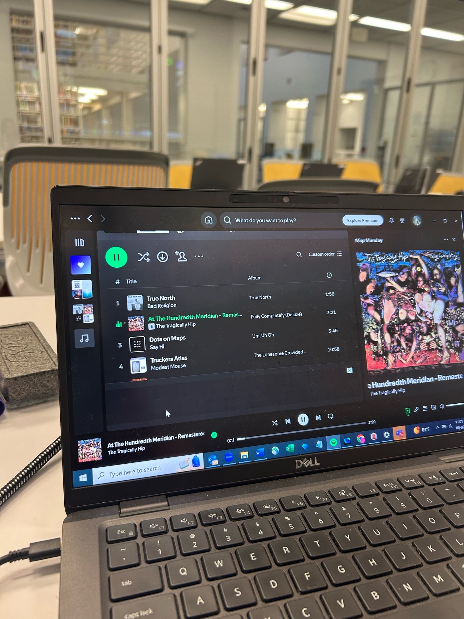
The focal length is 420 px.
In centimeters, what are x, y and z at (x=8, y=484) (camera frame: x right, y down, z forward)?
(-23, 18, 42)

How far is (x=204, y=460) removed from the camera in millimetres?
410

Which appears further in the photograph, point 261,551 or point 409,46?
point 409,46

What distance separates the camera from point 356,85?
14.4ft

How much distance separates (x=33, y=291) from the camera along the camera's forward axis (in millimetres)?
1252

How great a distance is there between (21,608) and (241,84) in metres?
4.39

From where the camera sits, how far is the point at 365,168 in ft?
11.6

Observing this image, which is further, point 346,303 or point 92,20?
point 92,20

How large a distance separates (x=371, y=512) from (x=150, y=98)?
393cm

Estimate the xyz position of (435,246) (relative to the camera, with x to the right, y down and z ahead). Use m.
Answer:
(0.25, -0.08, 0.51)

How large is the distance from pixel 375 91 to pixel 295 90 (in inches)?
39.4

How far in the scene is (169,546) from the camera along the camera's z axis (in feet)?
1.11

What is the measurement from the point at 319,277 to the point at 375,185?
86 centimetres

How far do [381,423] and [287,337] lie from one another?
144mm

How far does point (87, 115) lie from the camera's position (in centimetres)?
359

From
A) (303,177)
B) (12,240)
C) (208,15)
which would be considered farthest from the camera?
(208,15)

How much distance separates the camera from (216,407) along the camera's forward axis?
422mm

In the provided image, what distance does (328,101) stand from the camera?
4.18m

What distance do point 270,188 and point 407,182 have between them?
5.55 feet

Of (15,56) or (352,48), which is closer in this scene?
(15,56)

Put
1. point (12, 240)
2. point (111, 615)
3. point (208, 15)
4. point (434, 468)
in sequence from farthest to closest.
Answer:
point (208, 15)
point (12, 240)
point (434, 468)
point (111, 615)

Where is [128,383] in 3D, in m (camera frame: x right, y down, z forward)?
(-0.10, 0.07, 0.40)

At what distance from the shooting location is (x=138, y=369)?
0.41m
